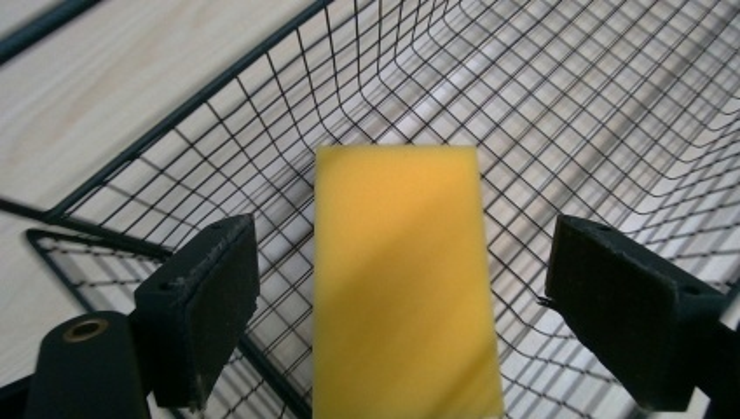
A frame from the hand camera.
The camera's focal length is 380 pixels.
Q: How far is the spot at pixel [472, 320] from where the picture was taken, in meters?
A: 0.140m
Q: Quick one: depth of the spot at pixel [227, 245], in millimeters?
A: 80mm
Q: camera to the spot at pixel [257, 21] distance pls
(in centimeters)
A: 20.9cm
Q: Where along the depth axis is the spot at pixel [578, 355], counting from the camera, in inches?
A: 6.7in
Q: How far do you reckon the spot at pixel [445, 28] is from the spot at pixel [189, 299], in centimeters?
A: 20.0cm
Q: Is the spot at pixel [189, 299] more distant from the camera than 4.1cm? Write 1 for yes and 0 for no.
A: 1
